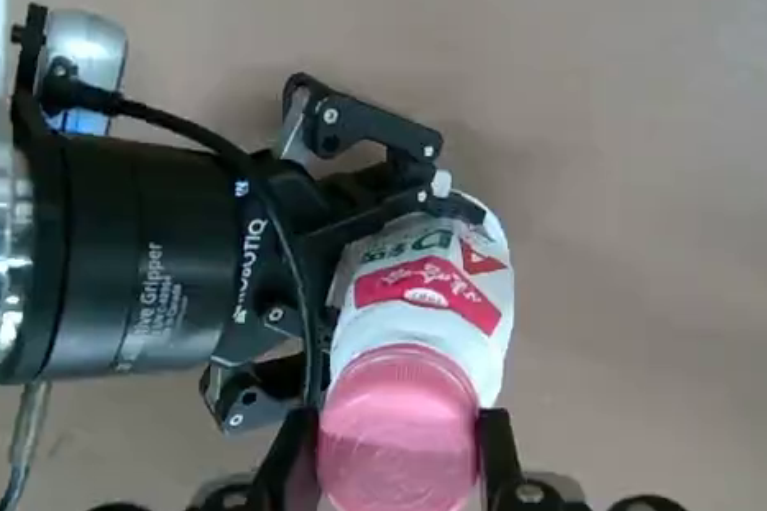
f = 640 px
(1) Answer down or up: on screen, which way is the pink cap at 396,442 from the red-pink label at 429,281?
Solution: down
(2) If the gripper travels 1.7cm the way it's pointing, do its fingertips pass the point level with the red-pink label? (yes/no)
Solution: no
